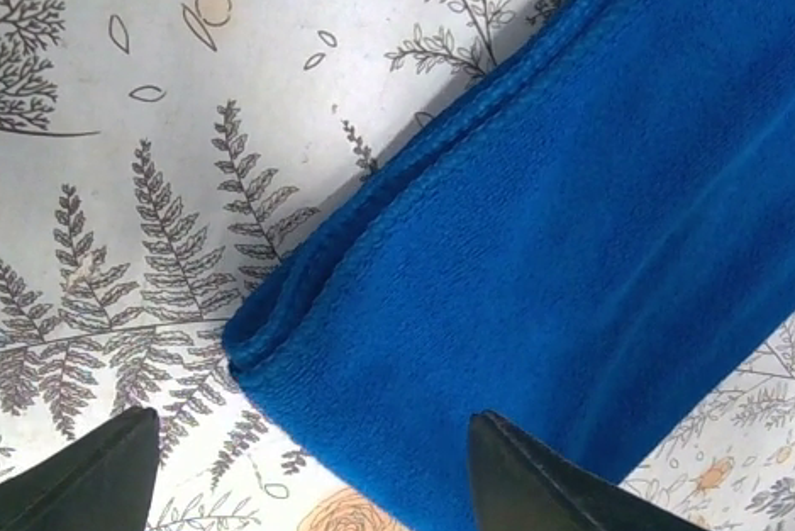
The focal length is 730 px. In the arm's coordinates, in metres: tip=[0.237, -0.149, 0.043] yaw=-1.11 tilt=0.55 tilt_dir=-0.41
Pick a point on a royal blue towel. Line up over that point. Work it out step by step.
Royal blue towel: at (551, 272)
Going straight down, the gripper lands at: (273, 372)
Offset right in the picture ~ 0.085 m
Offset up in the picture ~ 0.006 m
Picture right, in the arm's axes = (cos(yaw), sin(yaw)) = (cos(-1.11), sin(-1.11)) = (0.445, -0.896)
Picture up, in the arm's axes = (-sin(yaw), cos(yaw)) = (0.896, 0.445)
Move = offset right * picture right + offset up * picture up = 0.085 * (0.445, -0.896) + 0.006 * (0.896, 0.445) = (0.043, -0.073) m
Goal = tip + move = (0.237, -0.149) + (0.043, -0.073) = (0.280, -0.222) m
Length of the move = sqrt(0.043**2 + (-0.073)**2) = 0.085 m
Lined up already (within 0.02 m)? 0.085 >= 0.02, so no
